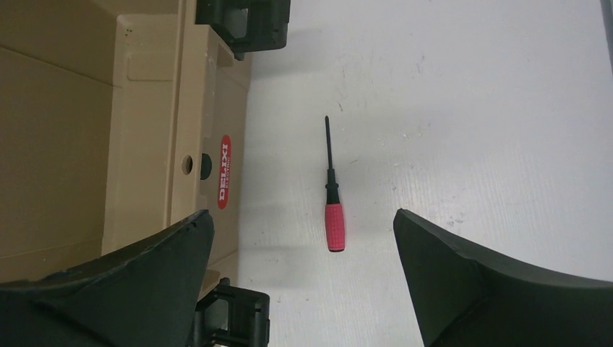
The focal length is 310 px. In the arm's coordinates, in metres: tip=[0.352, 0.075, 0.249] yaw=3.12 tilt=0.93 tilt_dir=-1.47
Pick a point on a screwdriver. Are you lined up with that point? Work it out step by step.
Screwdriver: pixel (335, 220)
Where the gripper would land, going straight down: (338, 198)
Gap right in the picture: about -0.003 m
Gap up in the picture: about -0.024 m
Picture right, in the arm's axes = (cos(yaw), sin(yaw)) = (cos(3.12), sin(3.12)) = (-1.000, 0.022)
Picture up, in the arm's axes = (-sin(yaw), cos(yaw)) = (-0.022, -1.000)
Move = gap right * picture right + gap up * picture up = -0.003 * (-1.000, 0.022) + (-0.024) * (-0.022, -1.000) = (0.004, 0.024) m
Goal = tip + move = (0.352, 0.075) + (0.004, 0.024) = (0.356, 0.099) m
Distance to move = sqrt(0.004^2 + 0.024^2) = 0.024 m
Lined up (within 0.02 m)? 0.024 >= 0.02, so no
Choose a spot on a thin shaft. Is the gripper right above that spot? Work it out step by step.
Thin shaft: pixel (326, 116)
Where the gripper would land, going straight down: (338, 198)
Gap right in the picture: about -0.014 m
Gap up in the picture: about 0.101 m
Picture right, in the arm's axes = (cos(yaw), sin(yaw)) = (cos(3.12), sin(3.12)) = (-1.000, 0.022)
Picture up, in the arm's axes = (-sin(yaw), cos(yaw)) = (-0.022, -1.000)
Move = gap right * picture right + gap up * picture up = -0.014 * (-1.000, 0.022) + 0.101 * (-0.022, -1.000) = (0.012, -0.101) m
Goal = tip + move = (0.352, 0.075) + (0.012, -0.101) = (0.364, -0.026) m
Distance to move = sqrt(0.012^2 + (-0.101)^2) = 0.102 m
Lined up (within 0.02 m)? 0.102 >= 0.02, so no
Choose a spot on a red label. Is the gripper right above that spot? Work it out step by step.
Red label: pixel (226, 144)
Where the gripper would land, going straight down: (338, 198)
Gap right in the picture: about -0.114 m
Gap up in the picture: about 0.059 m
Picture right, in the arm's axes = (cos(yaw), sin(yaw)) = (cos(3.12), sin(3.12)) = (-1.000, 0.022)
Picture up, in the arm's axes = (-sin(yaw), cos(yaw)) = (-0.022, -1.000)
Move = gap right * picture right + gap up * picture up = -0.114 * (-1.000, 0.022) + 0.059 * (-0.022, -1.000) = (0.113, -0.062) m
Goal = tip + move = (0.352, 0.075) + (0.113, -0.062) = (0.465, 0.013) m
Distance to move = sqrt(0.113^2 + (-0.062)^2) = 0.129 m
Lined up (within 0.02 m)? 0.129 >= 0.02, so no
